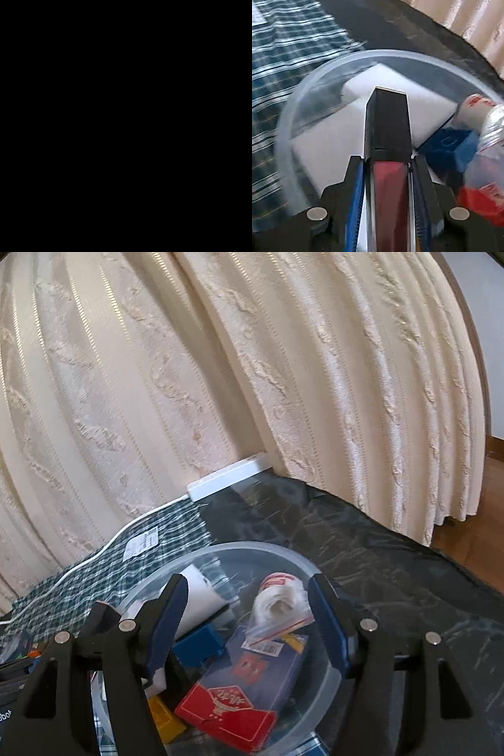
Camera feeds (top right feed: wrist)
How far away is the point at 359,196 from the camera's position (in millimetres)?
100

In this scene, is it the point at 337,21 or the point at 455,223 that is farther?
the point at 337,21

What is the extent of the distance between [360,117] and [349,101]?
0.05 meters

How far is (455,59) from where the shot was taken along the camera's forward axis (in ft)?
1.13

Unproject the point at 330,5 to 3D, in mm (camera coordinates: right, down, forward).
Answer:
(-73, -180, 357)

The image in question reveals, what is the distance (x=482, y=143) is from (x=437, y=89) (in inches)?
3.58

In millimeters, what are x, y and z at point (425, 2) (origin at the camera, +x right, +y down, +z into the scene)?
(110, -285, 547)

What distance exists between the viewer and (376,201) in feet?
0.36

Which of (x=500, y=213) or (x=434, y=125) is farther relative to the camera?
(x=434, y=125)

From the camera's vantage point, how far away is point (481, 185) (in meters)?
0.19

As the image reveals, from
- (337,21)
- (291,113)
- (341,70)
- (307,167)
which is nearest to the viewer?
(307,167)

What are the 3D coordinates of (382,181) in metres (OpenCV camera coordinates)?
(0.002, 0.024, 0.112)

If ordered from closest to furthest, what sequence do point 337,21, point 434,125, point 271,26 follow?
point 434,125 → point 271,26 → point 337,21

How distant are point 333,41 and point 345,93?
0.12m

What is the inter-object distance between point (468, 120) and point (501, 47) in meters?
1.17

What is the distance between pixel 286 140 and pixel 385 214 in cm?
8.8

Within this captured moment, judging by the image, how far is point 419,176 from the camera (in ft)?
0.34

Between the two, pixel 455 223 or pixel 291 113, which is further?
pixel 291 113

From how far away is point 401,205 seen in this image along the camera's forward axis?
0.11 meters

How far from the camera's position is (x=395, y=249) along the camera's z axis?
100 mm

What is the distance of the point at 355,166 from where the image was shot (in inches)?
4.44

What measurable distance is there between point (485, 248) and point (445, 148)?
0.405ft

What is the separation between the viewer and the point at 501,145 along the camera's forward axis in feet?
0.71
